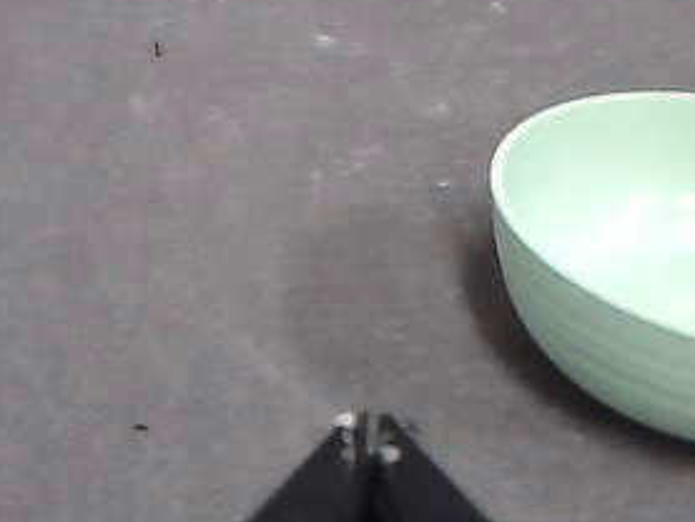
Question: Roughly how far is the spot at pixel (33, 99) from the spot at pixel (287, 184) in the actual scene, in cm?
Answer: about 11.9 cm

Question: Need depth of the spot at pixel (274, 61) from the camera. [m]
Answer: about 0.506 m

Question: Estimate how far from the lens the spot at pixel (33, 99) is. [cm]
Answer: about 46.0 cm

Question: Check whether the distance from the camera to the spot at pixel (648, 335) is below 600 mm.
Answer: yes

